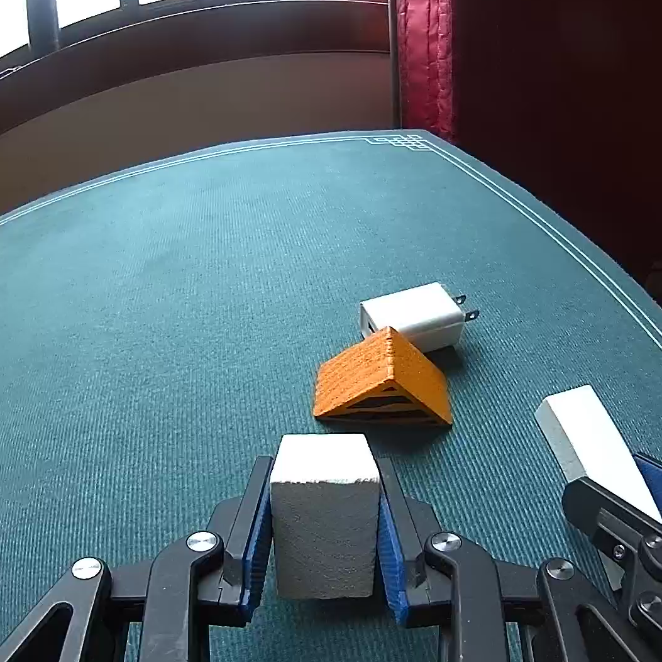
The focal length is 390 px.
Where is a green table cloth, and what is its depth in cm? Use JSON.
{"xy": [131, 317], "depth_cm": 20.9}
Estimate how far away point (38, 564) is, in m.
0.111
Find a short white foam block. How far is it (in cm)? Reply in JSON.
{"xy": [325, 525], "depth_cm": 9.8}
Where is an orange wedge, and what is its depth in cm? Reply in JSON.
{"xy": [376, 381], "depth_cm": 14.2}
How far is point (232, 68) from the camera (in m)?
0.515
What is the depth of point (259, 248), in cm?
25.2
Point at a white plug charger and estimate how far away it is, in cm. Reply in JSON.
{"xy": [415, 314], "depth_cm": 17.1}
